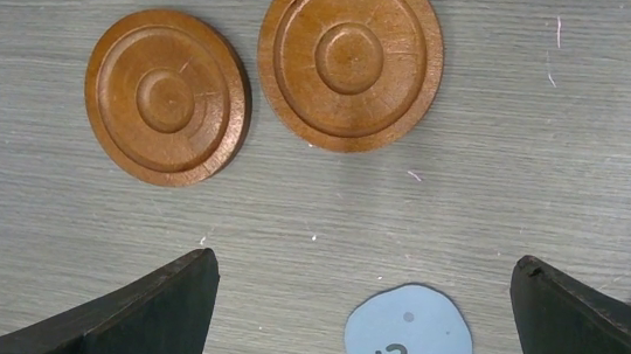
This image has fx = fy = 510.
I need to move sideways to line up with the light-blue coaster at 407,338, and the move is 27 mm to the right.
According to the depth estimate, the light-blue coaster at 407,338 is 331 mm from the camera.
